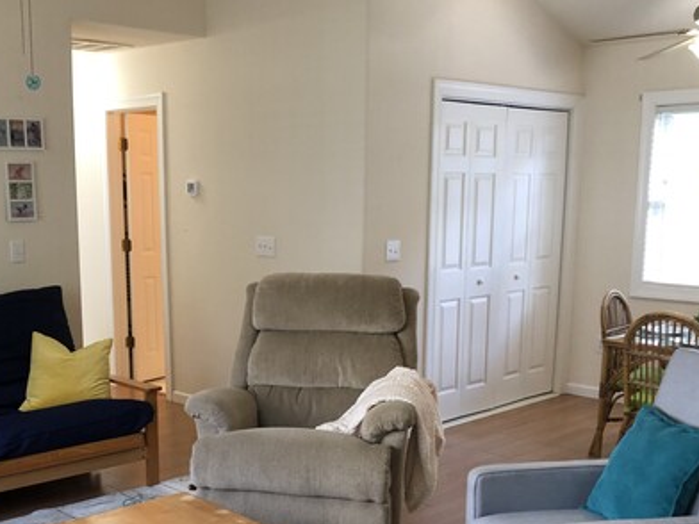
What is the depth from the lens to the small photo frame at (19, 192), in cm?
491.8
